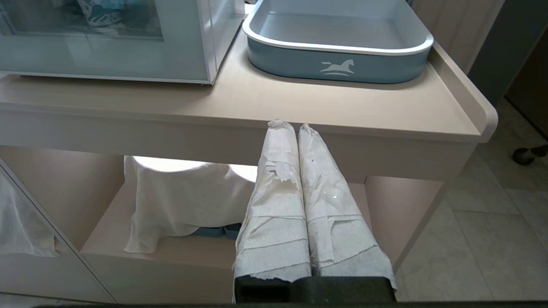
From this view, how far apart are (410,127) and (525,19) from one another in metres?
1.938

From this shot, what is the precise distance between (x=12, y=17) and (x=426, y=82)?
2.182 ft

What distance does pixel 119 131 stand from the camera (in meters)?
0.468

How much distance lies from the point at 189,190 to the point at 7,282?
0.834 metres

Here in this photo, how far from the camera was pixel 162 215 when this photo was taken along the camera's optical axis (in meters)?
0.776

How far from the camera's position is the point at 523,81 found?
199.8 cm

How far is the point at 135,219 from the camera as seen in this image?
2.768ft

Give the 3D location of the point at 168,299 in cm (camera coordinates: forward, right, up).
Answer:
(95.7, -34.9, -48.2)

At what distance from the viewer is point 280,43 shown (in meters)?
0.490

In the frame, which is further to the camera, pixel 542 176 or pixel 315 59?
pixel 542 176

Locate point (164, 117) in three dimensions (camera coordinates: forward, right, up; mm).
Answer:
(437, -165, 54)

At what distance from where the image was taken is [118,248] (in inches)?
32.02

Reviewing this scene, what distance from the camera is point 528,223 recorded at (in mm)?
1384

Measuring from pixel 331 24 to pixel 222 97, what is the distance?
0.408 m

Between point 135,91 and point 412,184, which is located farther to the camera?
point 412,184

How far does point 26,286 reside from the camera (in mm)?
1009

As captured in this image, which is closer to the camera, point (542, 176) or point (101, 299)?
point (101, 299)
